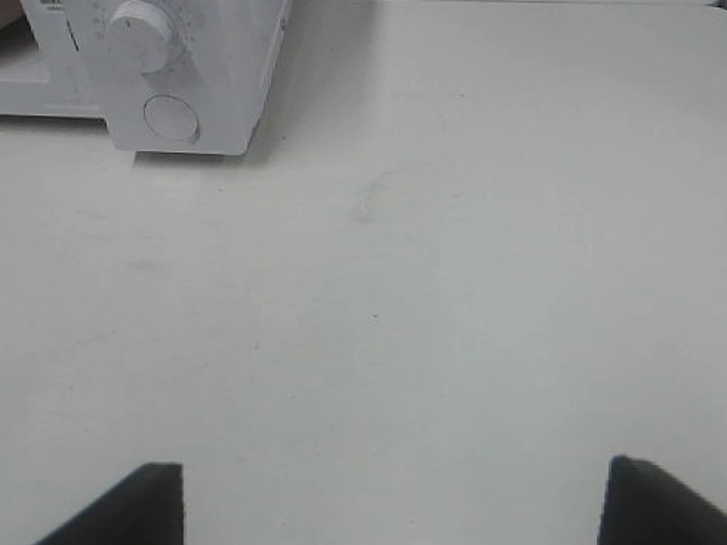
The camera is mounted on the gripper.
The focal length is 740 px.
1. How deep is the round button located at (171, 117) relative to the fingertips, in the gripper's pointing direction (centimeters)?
about 40.9 cm
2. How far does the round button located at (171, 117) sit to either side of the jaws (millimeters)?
left by 138 mm
